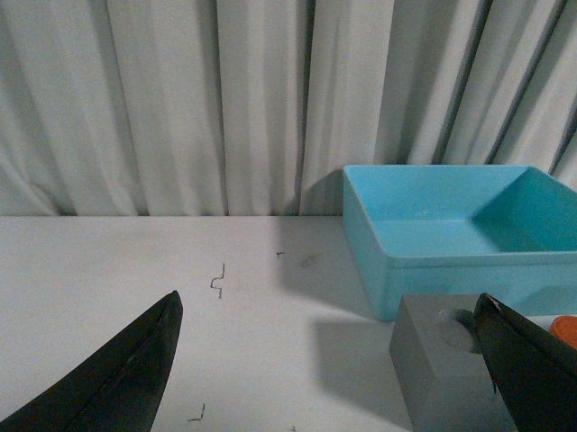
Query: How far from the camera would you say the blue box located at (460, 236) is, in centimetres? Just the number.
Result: 57.7
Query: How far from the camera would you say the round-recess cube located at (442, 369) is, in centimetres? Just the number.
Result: 27.2
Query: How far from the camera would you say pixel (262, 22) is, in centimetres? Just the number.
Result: 44.2
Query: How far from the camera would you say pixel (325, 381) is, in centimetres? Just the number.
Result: 35.4
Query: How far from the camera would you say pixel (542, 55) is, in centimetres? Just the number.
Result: 49.9
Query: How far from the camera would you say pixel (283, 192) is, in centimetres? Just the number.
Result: 59.3
